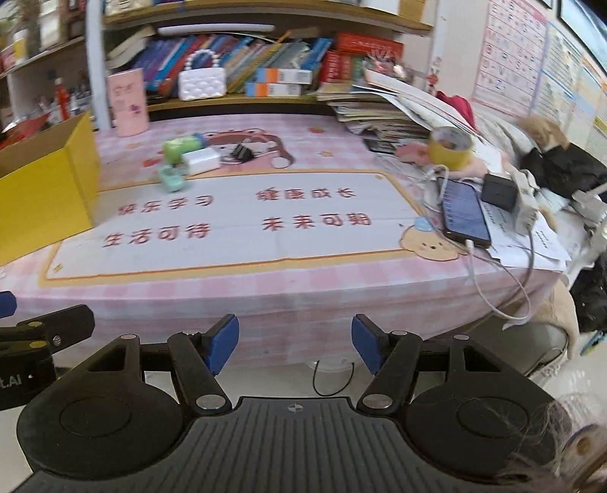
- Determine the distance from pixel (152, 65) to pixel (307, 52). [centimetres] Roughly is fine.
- Approx. 44 centimetres.
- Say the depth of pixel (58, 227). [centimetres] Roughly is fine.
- Approx. 27 centimetres.
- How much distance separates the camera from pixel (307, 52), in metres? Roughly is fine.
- Approx. 0.65 metres.
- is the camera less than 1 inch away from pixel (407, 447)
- No.
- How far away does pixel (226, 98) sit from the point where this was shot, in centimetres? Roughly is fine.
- Approx. 66 centimetres.
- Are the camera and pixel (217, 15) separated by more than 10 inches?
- Yes.
